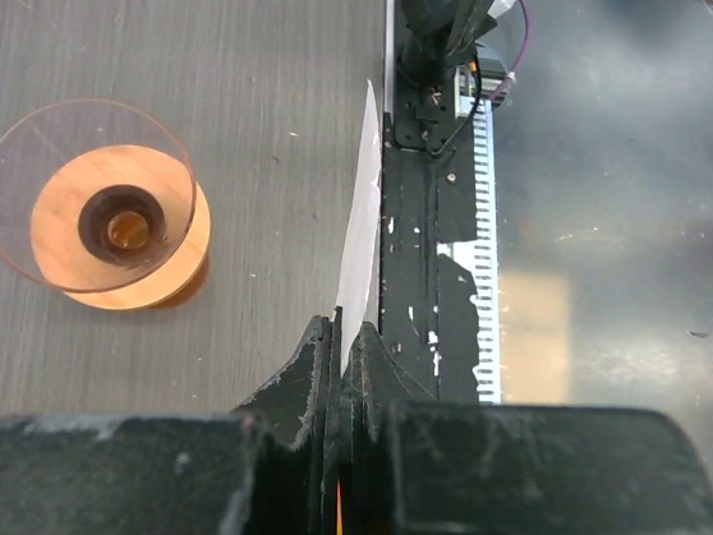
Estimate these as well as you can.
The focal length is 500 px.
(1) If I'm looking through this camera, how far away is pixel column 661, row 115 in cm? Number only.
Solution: 62.8
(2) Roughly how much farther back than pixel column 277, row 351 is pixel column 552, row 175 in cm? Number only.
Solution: 9.3
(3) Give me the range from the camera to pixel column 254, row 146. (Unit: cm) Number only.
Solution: 52.6
